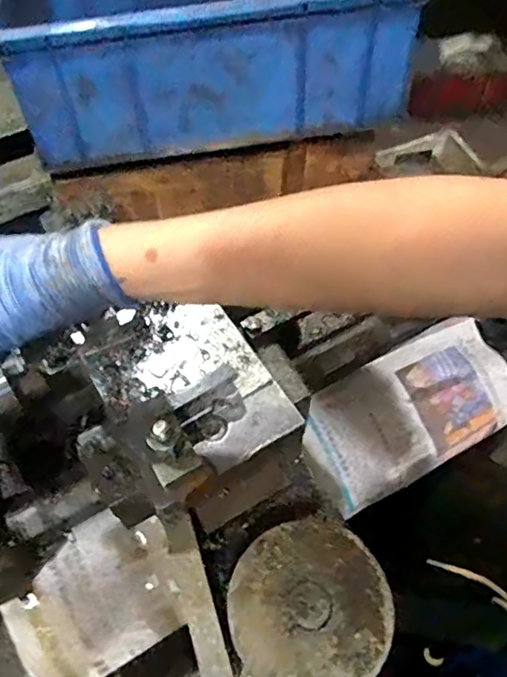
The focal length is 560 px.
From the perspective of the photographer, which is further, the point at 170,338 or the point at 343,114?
the point at 343,114

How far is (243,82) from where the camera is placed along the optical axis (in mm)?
528

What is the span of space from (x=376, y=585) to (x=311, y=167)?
44.0cm

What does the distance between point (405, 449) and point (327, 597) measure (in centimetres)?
24.9

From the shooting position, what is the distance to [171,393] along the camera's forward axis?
397 millimetres

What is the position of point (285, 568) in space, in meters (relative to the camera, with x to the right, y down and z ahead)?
(0.020, 0.145, 0.358)

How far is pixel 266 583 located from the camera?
35.4 centimetres

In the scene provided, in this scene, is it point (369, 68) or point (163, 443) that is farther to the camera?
point (369, 68)

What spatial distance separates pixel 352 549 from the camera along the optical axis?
36.4 cm

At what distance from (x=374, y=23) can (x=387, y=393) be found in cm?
35.3

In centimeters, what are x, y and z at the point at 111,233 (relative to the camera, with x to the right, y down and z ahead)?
(-7.2, -5.3, 28.0)

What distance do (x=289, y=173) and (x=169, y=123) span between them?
152 mm

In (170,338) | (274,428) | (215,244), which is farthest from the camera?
(170,338)

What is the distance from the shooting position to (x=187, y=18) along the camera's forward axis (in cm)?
46.9

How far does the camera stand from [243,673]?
329 millimetres

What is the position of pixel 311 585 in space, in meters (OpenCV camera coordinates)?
(0.036, 0.153, 0.355)

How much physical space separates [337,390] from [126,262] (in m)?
0.35

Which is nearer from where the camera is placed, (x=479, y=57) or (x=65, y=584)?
(x=65, y=584)

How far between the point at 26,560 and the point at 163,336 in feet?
0.65

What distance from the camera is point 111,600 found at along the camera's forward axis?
0.50 meters

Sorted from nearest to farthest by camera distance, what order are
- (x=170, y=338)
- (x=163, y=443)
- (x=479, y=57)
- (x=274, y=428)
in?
(x=163, y=443)
(x=274, y=428)
(x=170, y=338)
(x=479, y=57)

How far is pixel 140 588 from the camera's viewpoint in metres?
0.51

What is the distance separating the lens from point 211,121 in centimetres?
55.5
